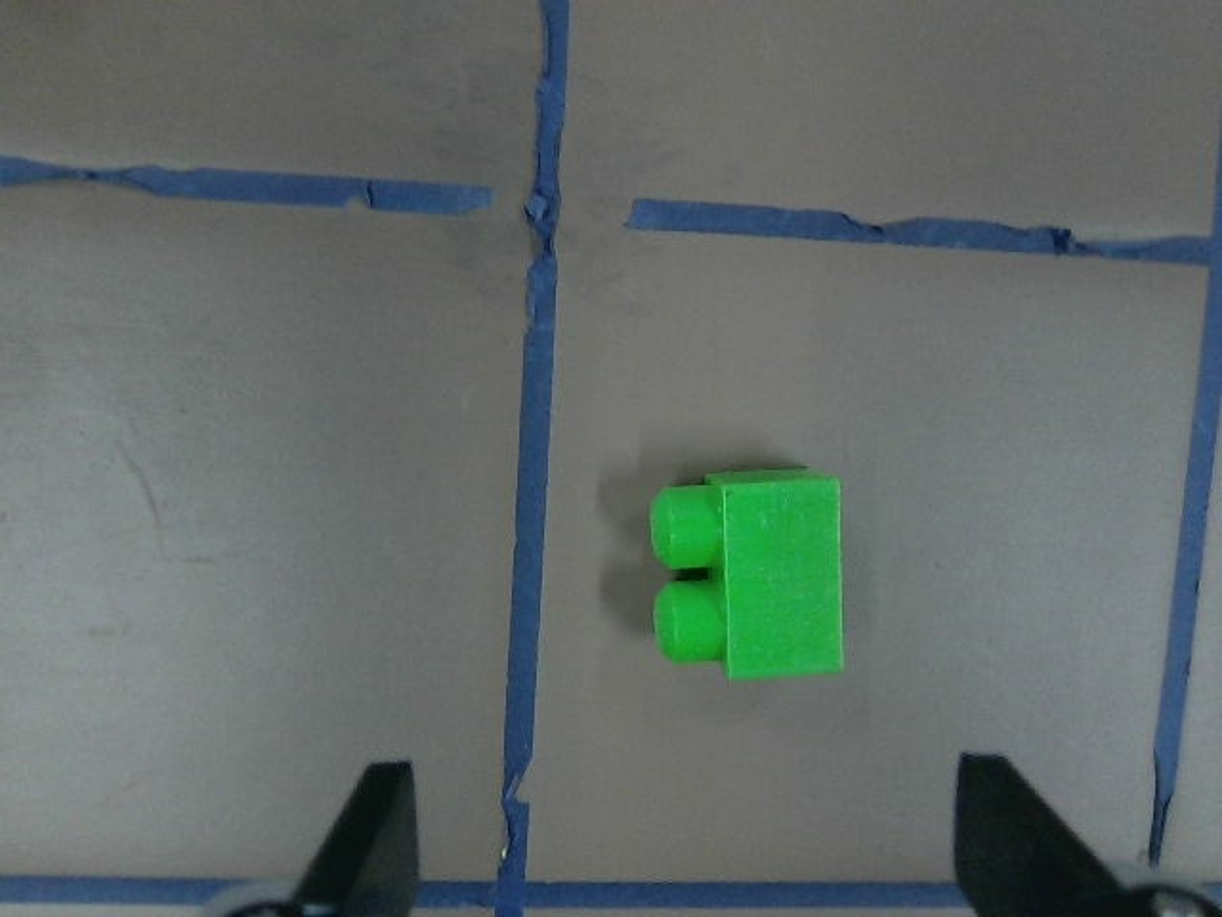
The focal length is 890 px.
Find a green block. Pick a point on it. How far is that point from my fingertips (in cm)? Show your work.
Where the fingertips would meet: pixel (680, 778), depth ≈ 16.0 cm
Green block: pixel (757, 530), depth ≈ 27.6 cm
Forward = object depth - fingertip depth = 27.6 - 16.0 = 11.6 cm
Right of the fingertips ≈ 3.2 cm
Down from the fingertips ≈ -3.5 cm
Total distance = √(forward² + right² + down²) = √(11.6² + 3.2² + (-3.5)²) = 12.5 cm
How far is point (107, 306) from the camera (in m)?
0.29
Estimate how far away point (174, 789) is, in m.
0.31
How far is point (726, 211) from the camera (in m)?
0.30
